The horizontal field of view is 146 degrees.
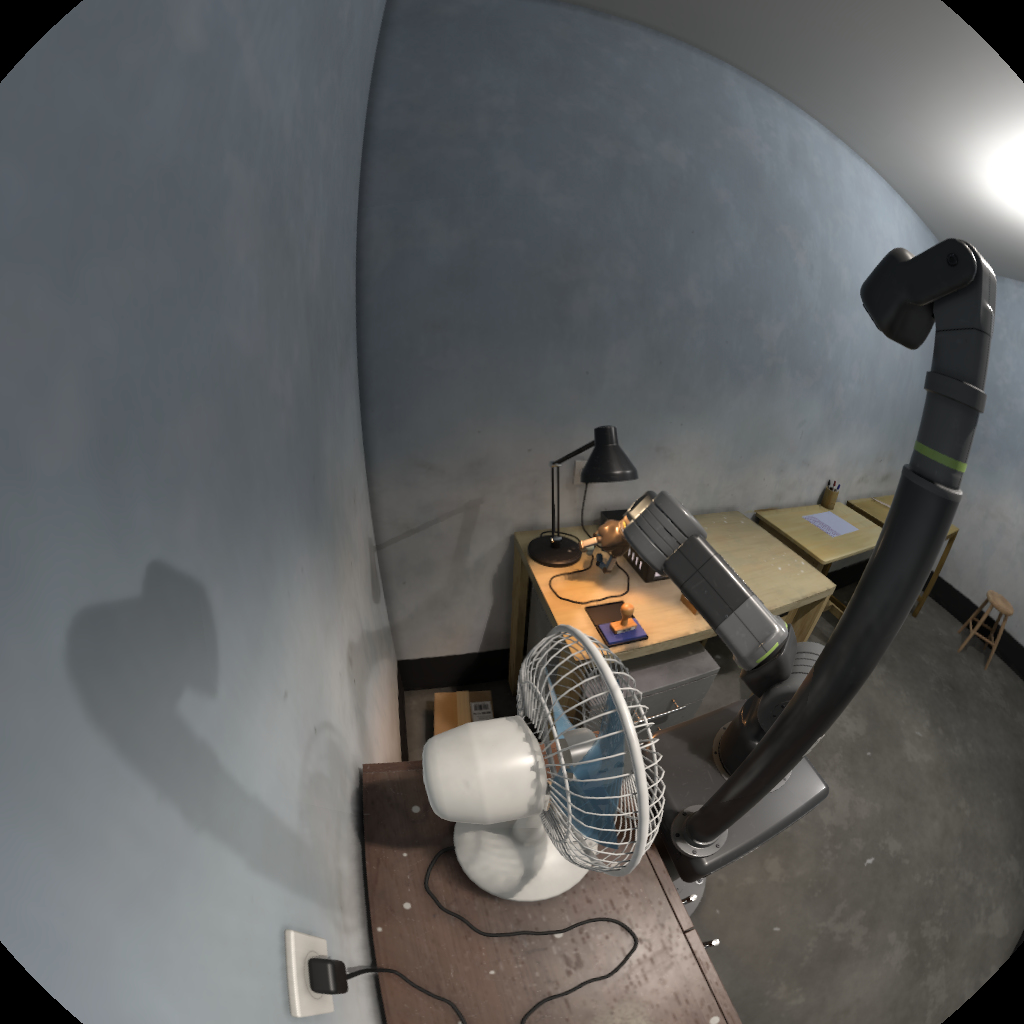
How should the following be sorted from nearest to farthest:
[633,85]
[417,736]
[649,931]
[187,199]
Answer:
[187,199], [649,931], [633,85], [417,736]

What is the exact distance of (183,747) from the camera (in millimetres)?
152

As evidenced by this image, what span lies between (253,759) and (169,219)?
1.290ft

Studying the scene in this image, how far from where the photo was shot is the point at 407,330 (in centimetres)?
99.7

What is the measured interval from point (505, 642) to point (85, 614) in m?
1.572

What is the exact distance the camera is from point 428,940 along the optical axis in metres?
0.297

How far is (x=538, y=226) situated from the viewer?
93.5 centimetres

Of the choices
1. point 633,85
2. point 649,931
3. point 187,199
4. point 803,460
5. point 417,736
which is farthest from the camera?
point 803,460

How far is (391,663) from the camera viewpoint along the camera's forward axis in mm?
1307

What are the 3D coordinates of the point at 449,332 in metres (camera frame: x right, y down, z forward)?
(-0.172, -0.495, 1.026)

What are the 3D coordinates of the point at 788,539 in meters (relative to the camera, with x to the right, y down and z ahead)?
(1.183, 0.118, 1.441)

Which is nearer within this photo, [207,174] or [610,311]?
[207,174]

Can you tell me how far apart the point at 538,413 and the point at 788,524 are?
124.6cm

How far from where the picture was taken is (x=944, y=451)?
0.476ft

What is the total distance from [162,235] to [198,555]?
215mm

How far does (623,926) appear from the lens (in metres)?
0.313

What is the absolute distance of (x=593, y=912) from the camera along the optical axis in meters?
0.341

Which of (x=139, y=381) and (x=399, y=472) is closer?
(x=139, y=381)

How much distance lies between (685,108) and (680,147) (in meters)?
0.191

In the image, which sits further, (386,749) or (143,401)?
(386,749)

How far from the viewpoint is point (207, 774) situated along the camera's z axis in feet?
0.543

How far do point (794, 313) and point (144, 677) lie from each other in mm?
1940

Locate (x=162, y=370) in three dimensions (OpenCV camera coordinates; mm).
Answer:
(-214, -87, 170)
